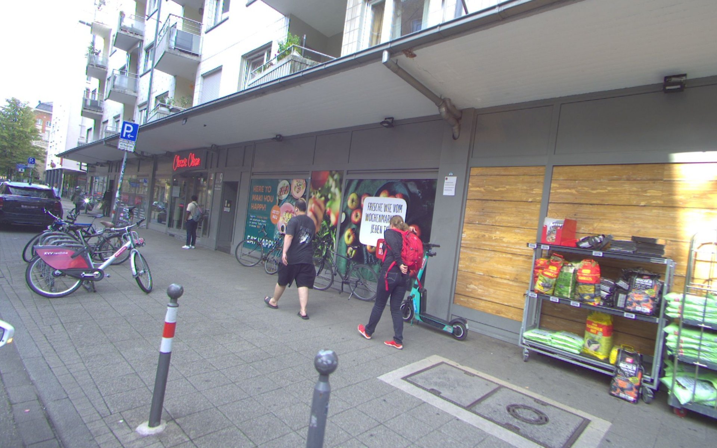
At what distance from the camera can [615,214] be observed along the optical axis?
179 inches

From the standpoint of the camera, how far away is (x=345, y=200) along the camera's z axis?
25.8 feet

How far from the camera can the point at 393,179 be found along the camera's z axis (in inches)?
275

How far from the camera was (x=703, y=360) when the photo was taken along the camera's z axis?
3.34 meters

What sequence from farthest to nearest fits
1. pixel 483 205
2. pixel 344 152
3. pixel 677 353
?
pixel 344 152 > pixel 483 205 > pixel 677 353

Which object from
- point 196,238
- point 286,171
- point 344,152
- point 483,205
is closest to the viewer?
point 483,205

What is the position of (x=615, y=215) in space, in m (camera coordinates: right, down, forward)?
(3.16, -0.22, 4.56)

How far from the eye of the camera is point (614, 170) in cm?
459

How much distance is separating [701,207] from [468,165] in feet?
9.25

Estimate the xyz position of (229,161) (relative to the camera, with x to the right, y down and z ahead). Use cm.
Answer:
(-425, -225, 1196)

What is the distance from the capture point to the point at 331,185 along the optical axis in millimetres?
8242

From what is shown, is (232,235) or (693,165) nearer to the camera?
(693,165)

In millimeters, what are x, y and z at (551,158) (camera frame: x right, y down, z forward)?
(2632, -1010, 5081)

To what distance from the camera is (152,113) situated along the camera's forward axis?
1388 cm

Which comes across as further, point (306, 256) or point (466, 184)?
point (466, 184)

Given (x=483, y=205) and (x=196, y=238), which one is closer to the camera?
(x=483, y=205)

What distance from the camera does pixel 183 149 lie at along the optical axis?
47.5 feet

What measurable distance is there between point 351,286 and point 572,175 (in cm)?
415

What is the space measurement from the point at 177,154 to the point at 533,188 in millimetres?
13936

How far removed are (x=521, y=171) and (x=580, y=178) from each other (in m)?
0.77

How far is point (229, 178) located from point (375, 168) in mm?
6334

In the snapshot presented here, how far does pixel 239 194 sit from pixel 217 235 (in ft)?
5.98

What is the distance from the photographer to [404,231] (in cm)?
465
